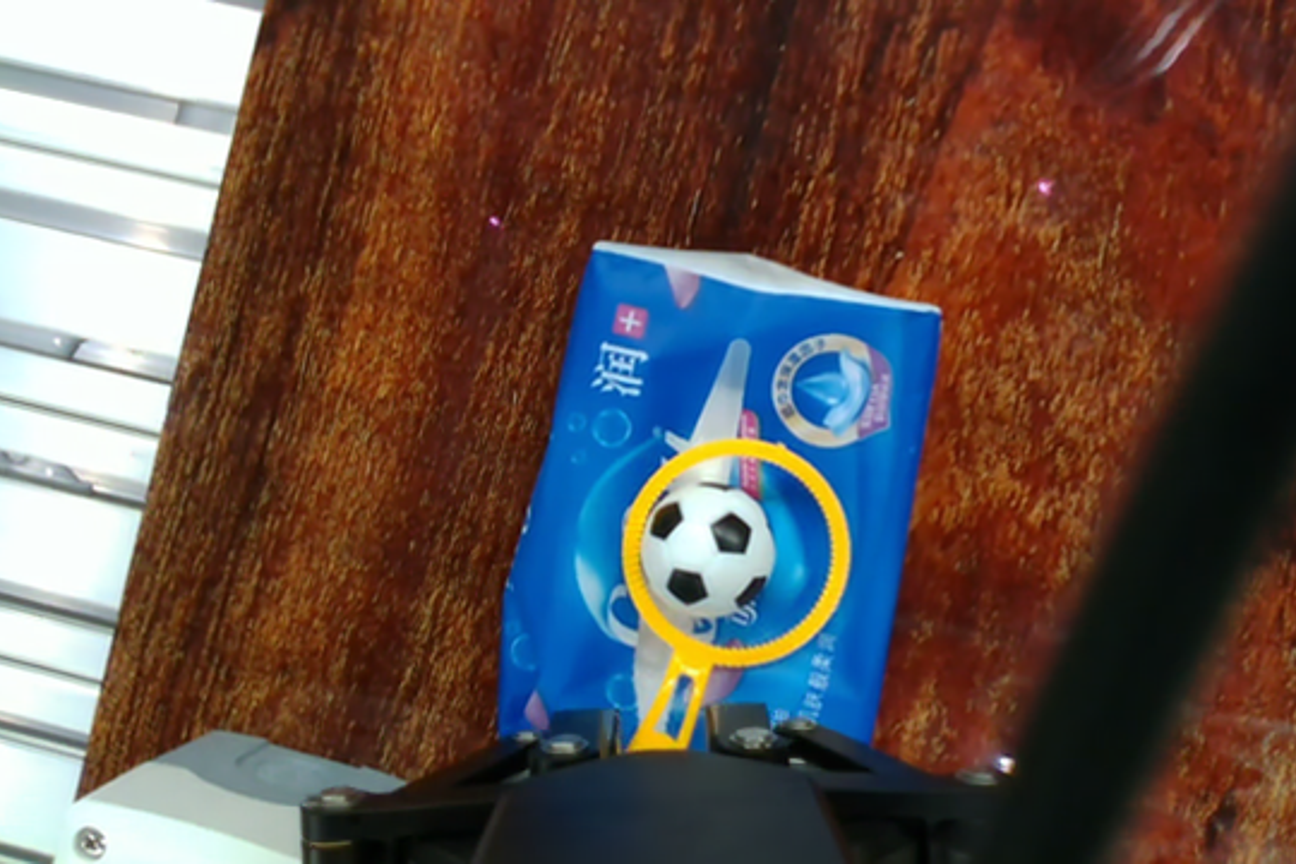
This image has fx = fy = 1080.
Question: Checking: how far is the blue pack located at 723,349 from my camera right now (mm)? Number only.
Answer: 287

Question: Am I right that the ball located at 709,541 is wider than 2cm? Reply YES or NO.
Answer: YES

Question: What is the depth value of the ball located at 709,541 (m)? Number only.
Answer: 0.27

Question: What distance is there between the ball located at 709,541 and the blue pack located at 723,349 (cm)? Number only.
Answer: 5

